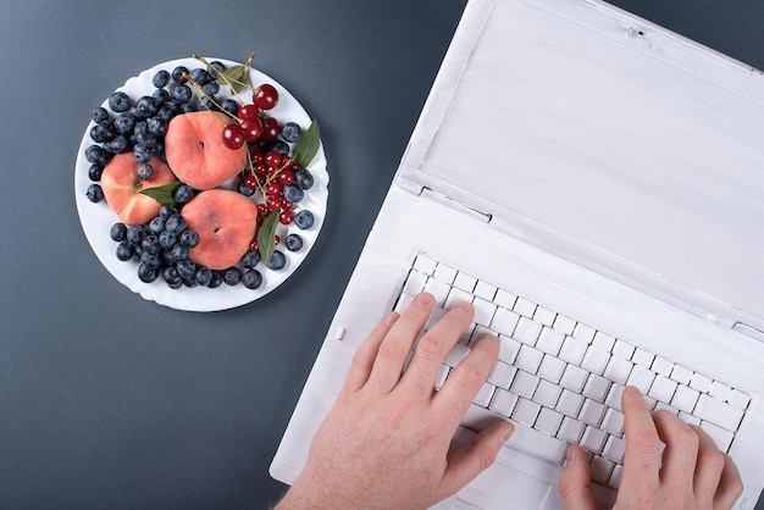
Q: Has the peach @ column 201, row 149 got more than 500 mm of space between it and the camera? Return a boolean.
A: True
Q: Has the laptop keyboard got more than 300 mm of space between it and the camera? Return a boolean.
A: True
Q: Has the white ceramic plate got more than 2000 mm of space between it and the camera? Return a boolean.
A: False
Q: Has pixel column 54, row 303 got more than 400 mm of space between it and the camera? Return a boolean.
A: True
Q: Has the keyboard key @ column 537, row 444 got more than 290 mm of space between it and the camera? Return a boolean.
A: True
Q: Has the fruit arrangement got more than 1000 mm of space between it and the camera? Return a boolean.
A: False
